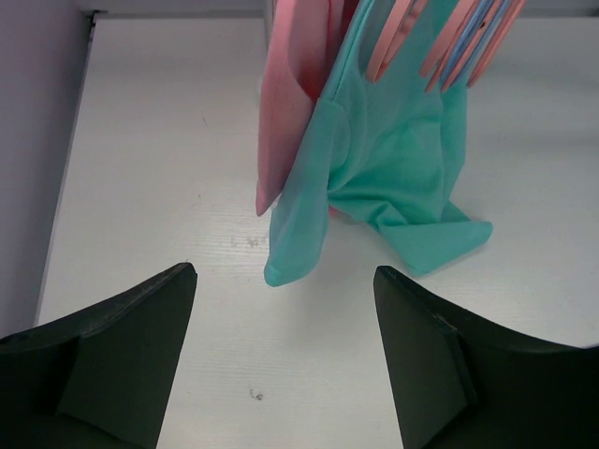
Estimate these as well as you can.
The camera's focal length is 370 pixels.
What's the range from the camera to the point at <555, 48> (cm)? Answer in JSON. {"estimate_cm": 55.9}
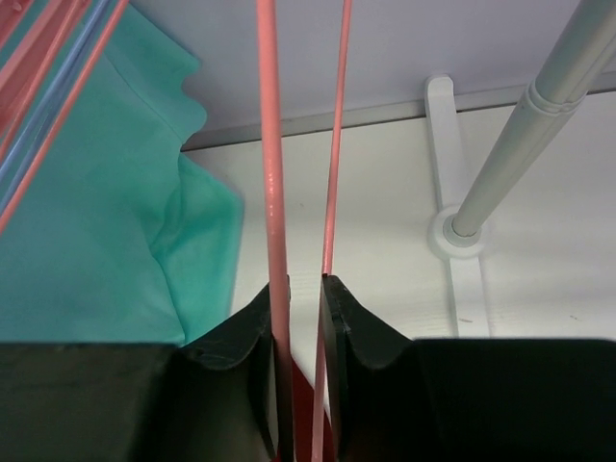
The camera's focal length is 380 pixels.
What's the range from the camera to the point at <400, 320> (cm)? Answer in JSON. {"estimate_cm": 39.0}
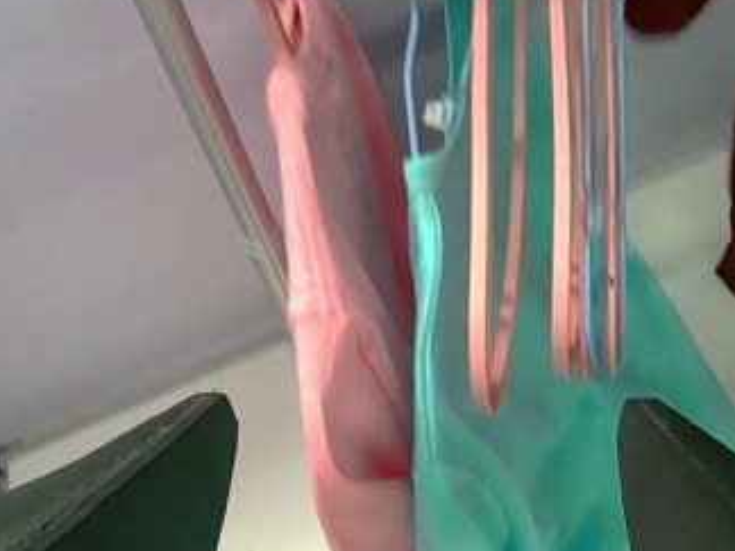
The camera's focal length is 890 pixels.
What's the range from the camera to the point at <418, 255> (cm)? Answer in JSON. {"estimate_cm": 38.1}
